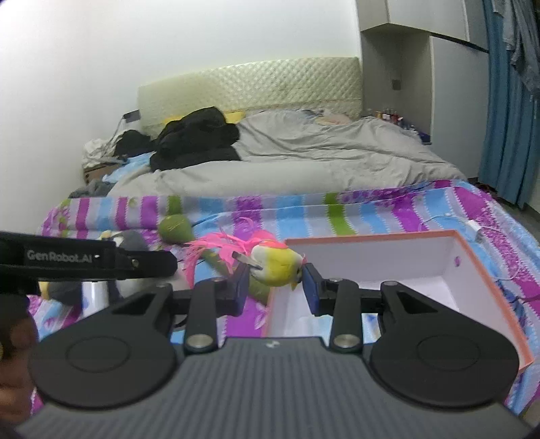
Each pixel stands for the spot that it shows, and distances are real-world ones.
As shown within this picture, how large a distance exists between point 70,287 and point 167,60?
1.90 m

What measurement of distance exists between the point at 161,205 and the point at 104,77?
1821mm

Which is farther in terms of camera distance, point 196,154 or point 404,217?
point 196,154

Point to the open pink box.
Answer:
(483, 273)

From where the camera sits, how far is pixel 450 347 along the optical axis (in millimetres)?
44

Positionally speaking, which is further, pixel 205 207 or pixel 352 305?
pixel 205 207

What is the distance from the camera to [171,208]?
0.73 m

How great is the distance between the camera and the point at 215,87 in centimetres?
173.3

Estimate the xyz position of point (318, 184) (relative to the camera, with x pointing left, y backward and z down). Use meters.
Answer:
(-0.129, -0.726, -0.068)

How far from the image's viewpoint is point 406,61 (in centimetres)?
160.8

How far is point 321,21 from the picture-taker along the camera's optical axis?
1584mm

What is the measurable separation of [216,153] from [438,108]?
5.318 ft

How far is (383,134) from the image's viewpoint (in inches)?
42.27

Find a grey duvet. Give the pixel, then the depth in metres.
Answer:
(321, 165), 0.778 metres

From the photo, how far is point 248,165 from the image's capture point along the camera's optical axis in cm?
82.1

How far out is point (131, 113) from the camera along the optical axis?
180.1 cm

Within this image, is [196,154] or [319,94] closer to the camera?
[196,154]

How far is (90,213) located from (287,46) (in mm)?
1776

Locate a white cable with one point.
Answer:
[474,225]

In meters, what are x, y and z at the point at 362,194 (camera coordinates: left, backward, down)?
(-0.261, -0.706, -0.039)
